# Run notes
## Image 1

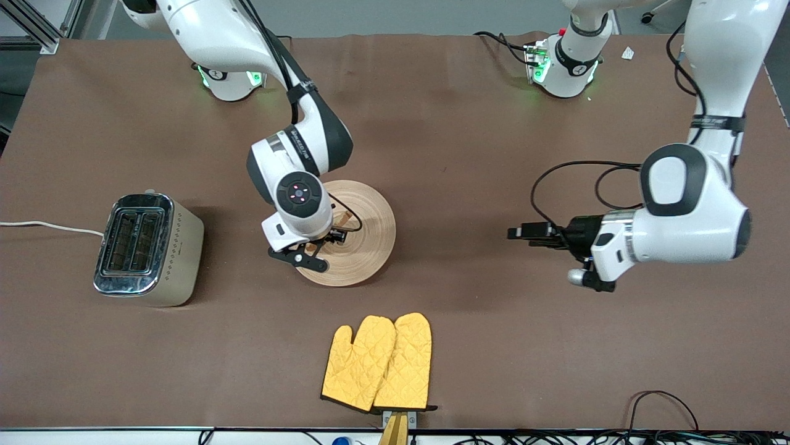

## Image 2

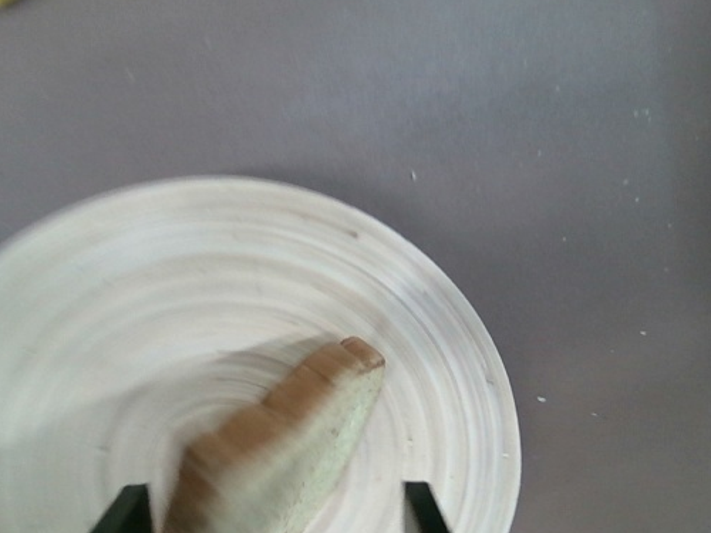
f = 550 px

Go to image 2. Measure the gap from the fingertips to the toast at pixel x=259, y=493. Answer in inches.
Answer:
0.2 inches
